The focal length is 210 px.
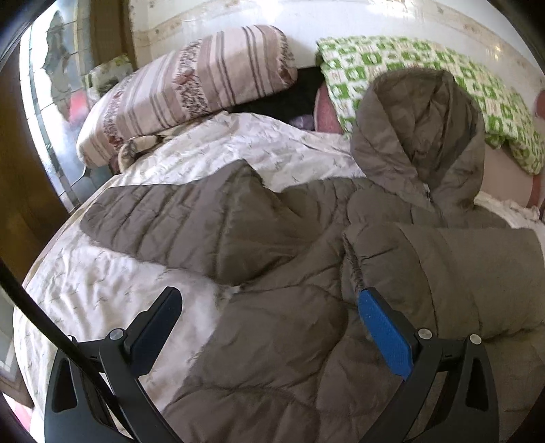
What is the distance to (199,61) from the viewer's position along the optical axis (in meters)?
0.387

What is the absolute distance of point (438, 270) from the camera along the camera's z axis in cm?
15.1

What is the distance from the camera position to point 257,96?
468mm

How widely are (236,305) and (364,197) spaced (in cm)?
22.3

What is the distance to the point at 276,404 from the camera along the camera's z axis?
0.353 ft

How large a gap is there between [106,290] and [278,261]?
8.97 inches

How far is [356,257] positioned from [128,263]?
27.8 cm

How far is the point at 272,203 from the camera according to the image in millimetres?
251

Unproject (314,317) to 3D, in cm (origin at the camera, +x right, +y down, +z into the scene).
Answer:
(3.5, 7.3, 15.6)

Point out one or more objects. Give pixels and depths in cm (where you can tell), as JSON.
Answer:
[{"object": "green checked pillow", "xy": [417, 52]}, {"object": "striped pillow", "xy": [191, 85], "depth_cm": 40.4}, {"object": "grey-brown hooded puffer jacket", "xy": [279, 340], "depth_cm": 14.3}, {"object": "black cable", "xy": [51, 323]}, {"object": "white patterned quilt", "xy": [85, 290]}]

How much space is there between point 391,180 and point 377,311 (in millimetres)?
280

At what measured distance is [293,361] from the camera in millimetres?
132

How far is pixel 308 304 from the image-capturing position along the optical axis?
166mm

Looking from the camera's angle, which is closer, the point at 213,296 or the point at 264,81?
the point at 213,296

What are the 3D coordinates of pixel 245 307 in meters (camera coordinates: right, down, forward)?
(-0.022, 0.068, 0.171)

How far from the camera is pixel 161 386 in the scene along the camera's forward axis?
130 mm

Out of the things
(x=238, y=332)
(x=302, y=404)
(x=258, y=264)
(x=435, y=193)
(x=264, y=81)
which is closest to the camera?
(x=302, y=404)

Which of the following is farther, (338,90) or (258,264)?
(338,90)
